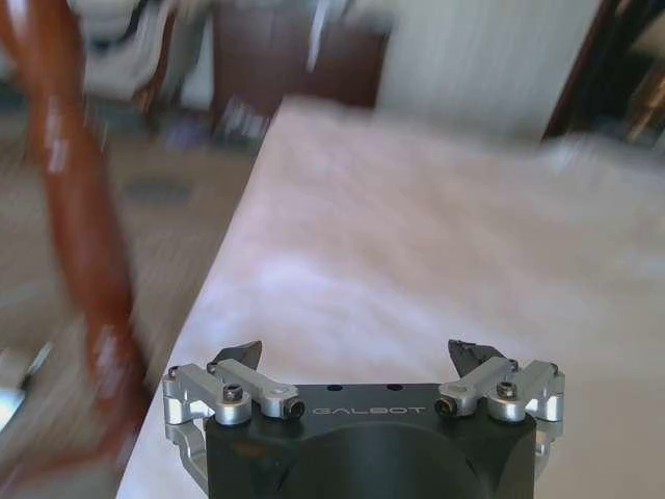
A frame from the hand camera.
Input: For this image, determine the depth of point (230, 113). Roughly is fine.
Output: approx. 2.7 m
